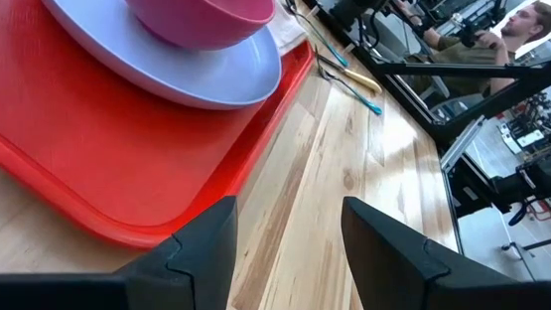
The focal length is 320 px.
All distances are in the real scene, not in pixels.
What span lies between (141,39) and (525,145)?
17.138 feet

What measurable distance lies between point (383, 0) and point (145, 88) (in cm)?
58.5

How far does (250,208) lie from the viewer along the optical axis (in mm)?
271

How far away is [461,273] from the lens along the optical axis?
0.060 meters

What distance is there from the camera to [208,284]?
0.230 feet

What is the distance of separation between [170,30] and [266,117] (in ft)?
0.409

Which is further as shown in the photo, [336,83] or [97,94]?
[336,83]

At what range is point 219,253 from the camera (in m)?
0.078

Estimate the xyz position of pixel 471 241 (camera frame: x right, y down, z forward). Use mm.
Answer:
(1867, 832, 3100)

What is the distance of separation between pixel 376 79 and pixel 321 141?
1.283 feet

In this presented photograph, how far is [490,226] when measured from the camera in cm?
370.6

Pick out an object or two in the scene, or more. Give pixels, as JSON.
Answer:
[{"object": "person", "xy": [511, 31]}]

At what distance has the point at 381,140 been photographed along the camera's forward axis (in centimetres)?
55.5

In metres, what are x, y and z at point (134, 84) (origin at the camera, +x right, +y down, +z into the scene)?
(-0.112, -0.056, 0.251)

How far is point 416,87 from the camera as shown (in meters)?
0.806

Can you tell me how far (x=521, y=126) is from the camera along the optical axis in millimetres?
4406

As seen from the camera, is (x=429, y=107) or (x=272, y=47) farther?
(x=429, y=107)

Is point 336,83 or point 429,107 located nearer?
point 336,83
